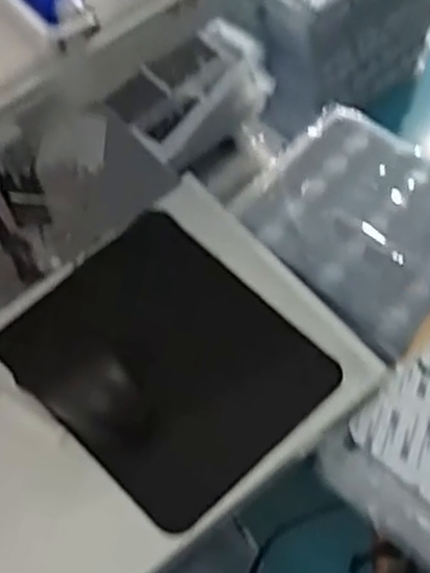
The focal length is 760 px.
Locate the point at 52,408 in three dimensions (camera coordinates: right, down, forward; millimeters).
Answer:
(-120, 92, 557)

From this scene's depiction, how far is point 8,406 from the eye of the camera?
56.2cm

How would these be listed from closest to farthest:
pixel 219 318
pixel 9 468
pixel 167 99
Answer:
pixel 9 468
pixel 219 318
pixel 167 99

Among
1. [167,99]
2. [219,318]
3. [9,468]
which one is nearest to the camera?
[9,468]

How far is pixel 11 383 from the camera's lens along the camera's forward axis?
0.573 meters

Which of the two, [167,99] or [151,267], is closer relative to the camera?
[151,267]

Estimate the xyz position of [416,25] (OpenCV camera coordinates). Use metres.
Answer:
(0.375, -0.475, 1.471)

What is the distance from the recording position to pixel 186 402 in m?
0.575

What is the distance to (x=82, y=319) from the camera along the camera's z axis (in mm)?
584

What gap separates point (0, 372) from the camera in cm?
57.6

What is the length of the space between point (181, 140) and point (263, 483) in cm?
53.7

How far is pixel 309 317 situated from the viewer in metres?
0.592

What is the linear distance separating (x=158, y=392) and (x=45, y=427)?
87 mm

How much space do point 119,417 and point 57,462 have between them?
0.054m

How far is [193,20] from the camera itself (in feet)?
1.855

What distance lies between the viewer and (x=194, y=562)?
1.859ft

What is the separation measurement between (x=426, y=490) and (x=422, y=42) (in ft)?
3.893

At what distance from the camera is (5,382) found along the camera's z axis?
0.573 m

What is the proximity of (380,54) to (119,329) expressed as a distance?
1041 millimetres

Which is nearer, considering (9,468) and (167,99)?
(9,468)

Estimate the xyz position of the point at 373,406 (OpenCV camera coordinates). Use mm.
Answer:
(121, 93, 572)

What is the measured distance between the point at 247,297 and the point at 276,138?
0.821m
